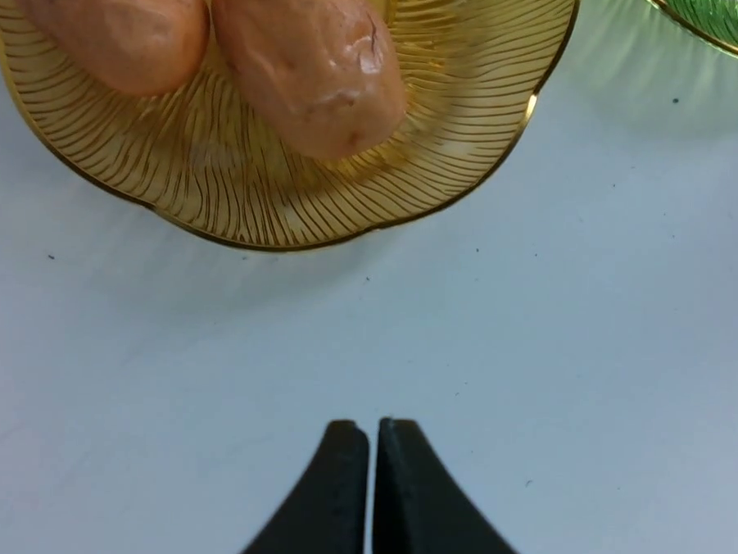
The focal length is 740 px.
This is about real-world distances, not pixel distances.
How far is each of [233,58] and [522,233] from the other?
16.0 centimetres

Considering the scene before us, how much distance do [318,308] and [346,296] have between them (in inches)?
0.57

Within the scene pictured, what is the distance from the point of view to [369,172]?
13.24 inches

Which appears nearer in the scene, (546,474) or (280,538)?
(280,538)

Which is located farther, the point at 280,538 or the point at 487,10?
the point at 487,10

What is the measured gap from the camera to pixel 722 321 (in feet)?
1.239

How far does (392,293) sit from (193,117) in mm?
123

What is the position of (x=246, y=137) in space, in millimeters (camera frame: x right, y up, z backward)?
(-56, 64, -337)

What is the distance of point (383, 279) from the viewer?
354 millimetres

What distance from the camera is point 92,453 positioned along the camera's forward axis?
333mm

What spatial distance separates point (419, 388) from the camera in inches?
13.96

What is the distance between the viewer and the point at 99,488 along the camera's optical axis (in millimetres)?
333

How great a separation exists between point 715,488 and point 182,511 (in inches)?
10.34

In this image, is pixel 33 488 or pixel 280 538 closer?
pixel 280 538

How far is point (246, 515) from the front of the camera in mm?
342

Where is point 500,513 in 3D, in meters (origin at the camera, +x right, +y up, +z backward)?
(0.064, -0.115, -0.358)

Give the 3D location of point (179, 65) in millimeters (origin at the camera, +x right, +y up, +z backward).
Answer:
(-75, 84, -294)

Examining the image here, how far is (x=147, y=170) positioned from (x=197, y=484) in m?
0.144

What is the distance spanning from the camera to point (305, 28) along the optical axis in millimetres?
277

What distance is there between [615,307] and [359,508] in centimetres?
30.7

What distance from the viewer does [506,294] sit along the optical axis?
362 millimetres
